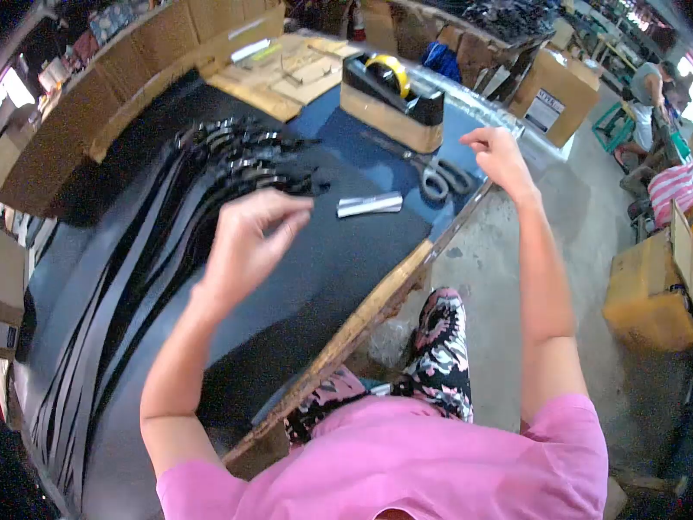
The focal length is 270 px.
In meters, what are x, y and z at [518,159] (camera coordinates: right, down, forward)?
(0.210, -0.122, 0.258)

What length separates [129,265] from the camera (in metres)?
0.313

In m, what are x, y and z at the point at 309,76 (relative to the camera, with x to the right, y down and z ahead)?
(-0.085, -0.403, 0.481)

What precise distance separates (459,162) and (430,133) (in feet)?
0.220

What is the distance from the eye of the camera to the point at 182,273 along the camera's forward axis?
0.336 meters

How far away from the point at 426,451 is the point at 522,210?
30.0 centimetres

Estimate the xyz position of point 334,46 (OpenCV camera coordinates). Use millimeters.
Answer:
(-37, -551, 524)

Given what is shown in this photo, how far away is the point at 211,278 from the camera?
0.220 m

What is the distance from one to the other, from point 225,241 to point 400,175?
0.274 m

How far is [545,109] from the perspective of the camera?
774 mm

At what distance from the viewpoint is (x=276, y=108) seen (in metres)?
0.446

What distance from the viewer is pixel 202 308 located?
0.219 metres

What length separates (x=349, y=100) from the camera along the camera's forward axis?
1.347 feet

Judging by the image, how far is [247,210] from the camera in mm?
219

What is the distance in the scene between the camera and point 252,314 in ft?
1.058

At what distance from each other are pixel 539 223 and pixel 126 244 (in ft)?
1.943
